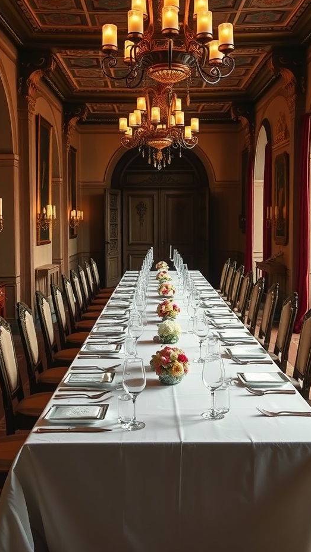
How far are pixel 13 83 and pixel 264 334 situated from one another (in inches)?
194

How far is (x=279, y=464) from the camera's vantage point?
2.03 meters

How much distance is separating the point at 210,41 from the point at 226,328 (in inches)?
84.9

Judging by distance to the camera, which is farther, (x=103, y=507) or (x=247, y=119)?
(x=247, y=119)

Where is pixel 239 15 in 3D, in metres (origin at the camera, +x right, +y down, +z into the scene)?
(0.99, -3.10, 6.69)

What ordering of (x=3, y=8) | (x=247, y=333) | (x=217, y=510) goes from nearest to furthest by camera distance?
1. (x=217, y=510)
2. (x=247, y=333)
3. (x=3, y=8)

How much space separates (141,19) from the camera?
3784mm

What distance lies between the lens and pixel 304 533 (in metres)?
2.04

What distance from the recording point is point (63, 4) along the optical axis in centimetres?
637

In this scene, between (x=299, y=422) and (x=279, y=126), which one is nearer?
(x=299, y=422)

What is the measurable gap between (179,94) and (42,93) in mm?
2673

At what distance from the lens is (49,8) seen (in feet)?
21.3

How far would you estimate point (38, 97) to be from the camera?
9068mm

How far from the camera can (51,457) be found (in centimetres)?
206

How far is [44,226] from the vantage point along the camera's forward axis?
30.1 feet

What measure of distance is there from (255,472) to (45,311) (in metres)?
2.78

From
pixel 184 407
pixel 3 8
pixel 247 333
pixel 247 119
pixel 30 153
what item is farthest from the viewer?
pixel 247 119

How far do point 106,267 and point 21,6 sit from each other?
260 inches

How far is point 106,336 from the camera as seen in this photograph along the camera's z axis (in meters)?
3.96

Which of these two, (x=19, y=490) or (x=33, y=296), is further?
(x=33, y=296)

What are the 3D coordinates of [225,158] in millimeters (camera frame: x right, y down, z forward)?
(1583, -2679, 12824)

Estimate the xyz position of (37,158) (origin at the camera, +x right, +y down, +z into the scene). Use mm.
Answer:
(-1775, -1765, 8496)

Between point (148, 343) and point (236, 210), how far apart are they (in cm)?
962
